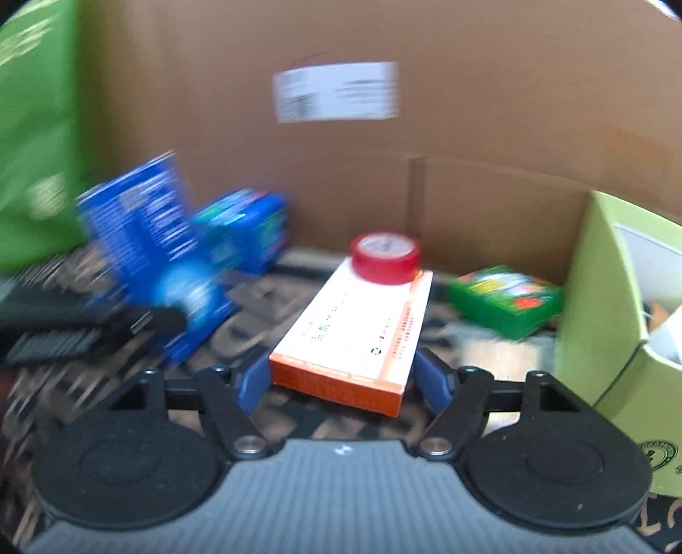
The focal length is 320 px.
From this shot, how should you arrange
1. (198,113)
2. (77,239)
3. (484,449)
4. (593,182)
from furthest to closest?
(77,239), (198,113), (593,182), (484,449)

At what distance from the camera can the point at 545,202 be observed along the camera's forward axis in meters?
0.170

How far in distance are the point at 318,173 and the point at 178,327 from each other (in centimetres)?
13.6

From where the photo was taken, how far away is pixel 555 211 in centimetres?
17.0

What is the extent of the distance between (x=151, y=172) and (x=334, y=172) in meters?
0.120

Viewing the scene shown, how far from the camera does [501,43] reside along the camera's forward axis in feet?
0.400

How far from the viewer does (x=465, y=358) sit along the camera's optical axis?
6.04 inches

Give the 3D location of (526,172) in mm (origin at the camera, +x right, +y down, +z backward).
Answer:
(114, -71, -164)

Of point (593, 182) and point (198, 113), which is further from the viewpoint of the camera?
point (198, 113)

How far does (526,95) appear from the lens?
0.136 metres

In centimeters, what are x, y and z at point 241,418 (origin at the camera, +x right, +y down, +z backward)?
(-2.5, 3.2, -7.0)

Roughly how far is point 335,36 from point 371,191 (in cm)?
10.8

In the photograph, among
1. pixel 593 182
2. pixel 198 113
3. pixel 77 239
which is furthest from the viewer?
pixel 77 239

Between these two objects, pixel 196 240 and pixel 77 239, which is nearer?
pixel 196 240

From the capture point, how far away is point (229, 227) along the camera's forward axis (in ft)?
0.652

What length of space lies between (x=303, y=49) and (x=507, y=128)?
136 mm

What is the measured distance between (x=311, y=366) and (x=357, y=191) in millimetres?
136

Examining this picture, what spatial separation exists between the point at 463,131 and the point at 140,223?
0.187 m

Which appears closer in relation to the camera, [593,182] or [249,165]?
[593,182]

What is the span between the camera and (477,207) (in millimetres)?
190

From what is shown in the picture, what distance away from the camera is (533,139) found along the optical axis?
0.492 ft

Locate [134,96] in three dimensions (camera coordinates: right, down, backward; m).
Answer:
(-0.200, -0.183, -0.212)

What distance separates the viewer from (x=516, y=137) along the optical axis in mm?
153
